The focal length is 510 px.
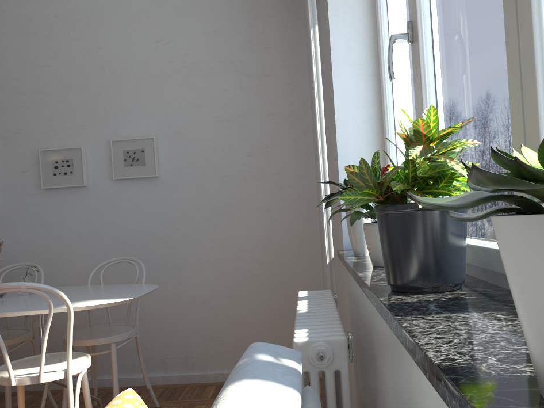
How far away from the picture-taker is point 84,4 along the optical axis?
3628 mm

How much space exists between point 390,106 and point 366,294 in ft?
4.27

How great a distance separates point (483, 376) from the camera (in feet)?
1.66

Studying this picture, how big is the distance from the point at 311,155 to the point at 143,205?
3.99 feet

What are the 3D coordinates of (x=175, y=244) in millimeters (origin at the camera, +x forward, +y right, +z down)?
(3547, -673, 284)

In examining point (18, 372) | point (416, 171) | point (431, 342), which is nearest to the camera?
point (431, 342)

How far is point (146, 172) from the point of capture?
3528 mm

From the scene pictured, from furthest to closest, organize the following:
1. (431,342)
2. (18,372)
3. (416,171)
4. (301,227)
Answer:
(301,227), (18,372), (416,171), (431,342)

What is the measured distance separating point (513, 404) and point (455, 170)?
2.19ft

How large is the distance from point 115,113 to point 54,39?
68 centimetres

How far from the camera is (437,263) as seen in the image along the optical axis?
1001 millimetres

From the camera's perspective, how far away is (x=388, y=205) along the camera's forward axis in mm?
1035

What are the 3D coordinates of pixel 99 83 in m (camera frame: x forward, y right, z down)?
(3.61, -1.21, -0.84)

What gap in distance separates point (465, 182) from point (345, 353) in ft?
1.76

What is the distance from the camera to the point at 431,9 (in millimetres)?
1562

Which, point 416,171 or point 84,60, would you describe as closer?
point 416,171

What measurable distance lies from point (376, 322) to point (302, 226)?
2.19 metres

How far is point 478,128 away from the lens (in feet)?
3.95

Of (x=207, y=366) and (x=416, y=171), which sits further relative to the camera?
(x=207, y=366)

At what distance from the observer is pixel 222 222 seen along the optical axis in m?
3.53

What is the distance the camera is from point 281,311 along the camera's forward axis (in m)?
3.49

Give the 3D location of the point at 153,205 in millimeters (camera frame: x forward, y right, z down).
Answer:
(3563, -827, 13)

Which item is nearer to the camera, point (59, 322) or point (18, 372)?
point (18, 372)
